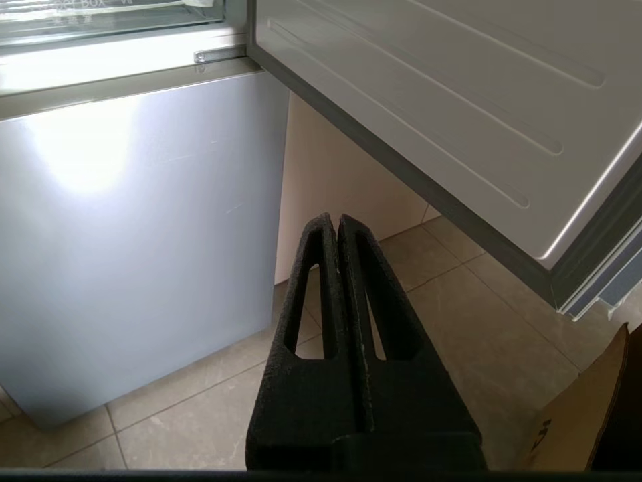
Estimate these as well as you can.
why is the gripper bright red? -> It's black, not red.
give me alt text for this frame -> A black two-finger gripper points toward a fridge with its upper door open and its lower silver panel shut.
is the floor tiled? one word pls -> Yes
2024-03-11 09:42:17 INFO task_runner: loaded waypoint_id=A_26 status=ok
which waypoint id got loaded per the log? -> Waypoint A_26
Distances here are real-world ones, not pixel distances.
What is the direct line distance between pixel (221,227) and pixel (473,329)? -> About 91.4 centimeters
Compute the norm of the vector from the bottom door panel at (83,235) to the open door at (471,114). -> About 62.8 centimeters
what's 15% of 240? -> 15% of 240 is 36.
